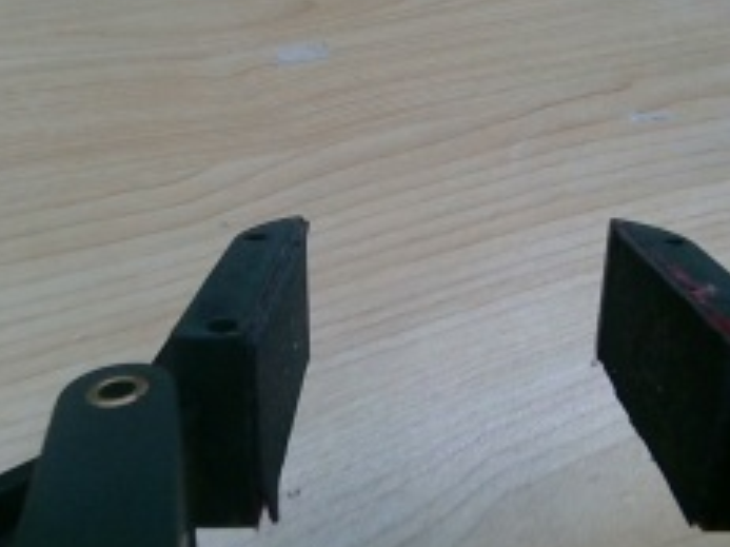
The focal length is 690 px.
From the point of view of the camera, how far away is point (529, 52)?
262mm

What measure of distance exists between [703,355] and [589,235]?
0.399 feet

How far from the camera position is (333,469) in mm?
142

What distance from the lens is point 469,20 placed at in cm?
27.7

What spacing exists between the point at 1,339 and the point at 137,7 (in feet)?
0.531

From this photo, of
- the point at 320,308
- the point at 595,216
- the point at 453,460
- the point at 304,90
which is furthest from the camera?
the point at 304,90

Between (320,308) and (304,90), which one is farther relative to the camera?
(304,90)

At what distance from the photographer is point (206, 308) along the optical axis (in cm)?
7.8

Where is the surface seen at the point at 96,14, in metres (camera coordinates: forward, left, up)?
(0.264, 0.104, 0.101)

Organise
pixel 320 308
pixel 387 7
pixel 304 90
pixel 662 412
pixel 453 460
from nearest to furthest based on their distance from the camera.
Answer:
pixel 662 412 < pixel 453 460 < pixel 320 308 < pixel 304 90 < pixel 387 7

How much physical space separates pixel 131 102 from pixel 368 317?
0.117 m

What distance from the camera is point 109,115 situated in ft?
0.719

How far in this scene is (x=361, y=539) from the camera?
0.435 feet

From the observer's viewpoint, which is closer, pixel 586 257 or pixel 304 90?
pixel 586 257

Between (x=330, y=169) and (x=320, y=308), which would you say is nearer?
(x=320, y=308)

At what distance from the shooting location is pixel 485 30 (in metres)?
0.272

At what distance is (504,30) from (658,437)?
223 mm

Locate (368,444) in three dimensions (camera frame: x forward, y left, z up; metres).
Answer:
(0.146, -0.001, -0.036)

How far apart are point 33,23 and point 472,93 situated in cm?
16.6

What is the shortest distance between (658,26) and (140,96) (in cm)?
21.2

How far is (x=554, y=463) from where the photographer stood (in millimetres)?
144

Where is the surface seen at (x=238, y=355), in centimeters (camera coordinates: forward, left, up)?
(7.3, 1.3, -0.9)

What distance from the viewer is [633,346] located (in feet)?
0.302
